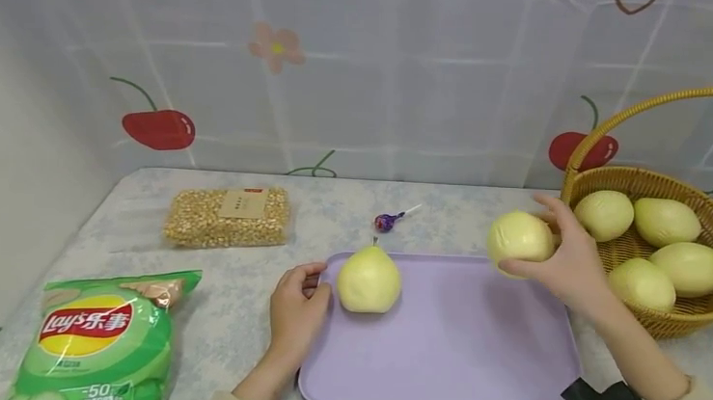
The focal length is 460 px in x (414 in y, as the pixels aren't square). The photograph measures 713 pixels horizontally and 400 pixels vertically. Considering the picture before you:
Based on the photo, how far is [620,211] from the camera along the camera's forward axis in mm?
571

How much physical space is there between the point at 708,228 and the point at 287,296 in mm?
550

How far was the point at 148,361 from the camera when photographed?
0.47m

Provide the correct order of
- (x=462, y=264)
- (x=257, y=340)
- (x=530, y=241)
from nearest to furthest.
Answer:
(x=530, y=241) → (x=257, y=340) → (x=462, y=264)

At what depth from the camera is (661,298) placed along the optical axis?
18.32 inches

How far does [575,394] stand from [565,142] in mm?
388

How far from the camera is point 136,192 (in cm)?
73.7

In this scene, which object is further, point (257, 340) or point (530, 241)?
point (257, 340)

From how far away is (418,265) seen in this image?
0.59m

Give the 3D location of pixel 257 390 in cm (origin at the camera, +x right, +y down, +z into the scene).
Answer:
(-9.1, 19.8, 44.0)

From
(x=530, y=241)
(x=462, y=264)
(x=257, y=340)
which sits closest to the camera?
(x=530, y=241)

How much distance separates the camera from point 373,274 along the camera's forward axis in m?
0.52

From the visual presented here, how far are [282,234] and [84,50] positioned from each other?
1.137 feet

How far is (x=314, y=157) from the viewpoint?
0.72 metres

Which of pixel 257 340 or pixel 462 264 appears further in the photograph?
pixel 462 264

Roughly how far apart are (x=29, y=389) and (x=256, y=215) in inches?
11.79

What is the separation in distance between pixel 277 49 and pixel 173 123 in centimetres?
22.5

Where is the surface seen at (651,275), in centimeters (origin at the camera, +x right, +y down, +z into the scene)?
(33.0, 9.5, 48.4)

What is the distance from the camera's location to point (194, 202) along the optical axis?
0.66 meters

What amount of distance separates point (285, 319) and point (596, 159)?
0.50 meters

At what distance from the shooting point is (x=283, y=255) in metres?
0.63

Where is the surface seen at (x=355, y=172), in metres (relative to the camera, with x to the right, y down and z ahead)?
(-0.001, -0.048, 0.740)
